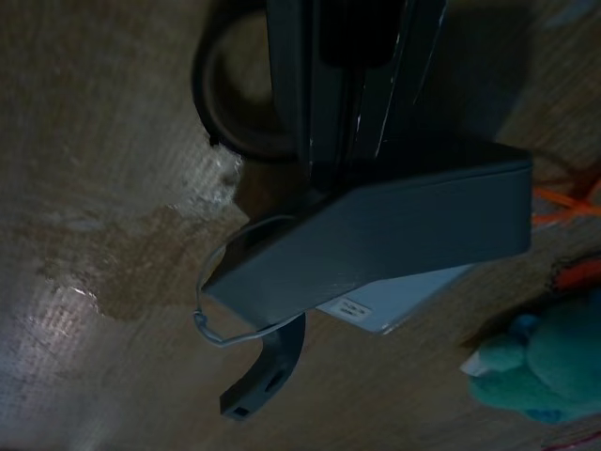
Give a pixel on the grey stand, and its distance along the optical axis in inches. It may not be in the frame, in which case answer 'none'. (377, 236), 4.1 inches
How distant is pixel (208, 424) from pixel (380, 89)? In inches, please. ~11.5 inches.
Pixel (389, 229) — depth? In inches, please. ~4.1 inches.
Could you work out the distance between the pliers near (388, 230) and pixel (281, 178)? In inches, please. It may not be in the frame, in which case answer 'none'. none
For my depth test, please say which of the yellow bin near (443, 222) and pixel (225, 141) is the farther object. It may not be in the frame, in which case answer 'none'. none
